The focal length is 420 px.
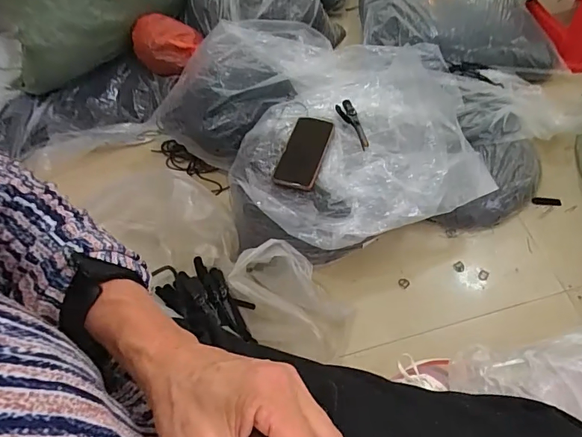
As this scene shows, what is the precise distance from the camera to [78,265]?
10.60 inches

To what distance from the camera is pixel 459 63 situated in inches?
41.49

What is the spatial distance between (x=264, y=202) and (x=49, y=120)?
2.234 feet

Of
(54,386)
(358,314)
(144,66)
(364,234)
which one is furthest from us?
(144,66)

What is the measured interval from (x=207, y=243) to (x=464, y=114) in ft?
2.015

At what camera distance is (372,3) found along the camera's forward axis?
1151 millimetres

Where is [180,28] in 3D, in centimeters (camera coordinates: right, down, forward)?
(-26.5, -46.4, 106.3)

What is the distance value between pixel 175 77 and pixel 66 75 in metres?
0.270

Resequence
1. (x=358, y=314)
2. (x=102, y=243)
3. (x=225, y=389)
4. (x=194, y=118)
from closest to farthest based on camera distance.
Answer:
1. (x=225, y=389)
2. (x=102, y=243)
3. (x=358, y=314)
4. (x=194, y=118)

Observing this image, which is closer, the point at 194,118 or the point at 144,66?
the point at 194,118

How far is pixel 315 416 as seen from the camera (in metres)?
0.216

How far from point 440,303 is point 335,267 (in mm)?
221

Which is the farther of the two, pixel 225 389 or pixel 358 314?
pixel 358 314

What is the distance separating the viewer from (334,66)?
95.3cm

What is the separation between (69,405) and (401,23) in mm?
1110

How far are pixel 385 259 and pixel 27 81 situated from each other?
3.252 feet

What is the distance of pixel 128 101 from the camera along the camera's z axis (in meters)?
1.089

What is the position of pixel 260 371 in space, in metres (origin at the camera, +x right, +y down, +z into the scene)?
(-0.015, 0.080, 0.220)

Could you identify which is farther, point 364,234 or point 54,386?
point 364,234

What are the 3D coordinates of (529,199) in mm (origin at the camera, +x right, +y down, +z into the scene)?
(529, -44, 877)

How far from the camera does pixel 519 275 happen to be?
31.71 inches

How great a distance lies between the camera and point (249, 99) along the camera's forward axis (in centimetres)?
91.0

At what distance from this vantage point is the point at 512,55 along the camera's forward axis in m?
1.097
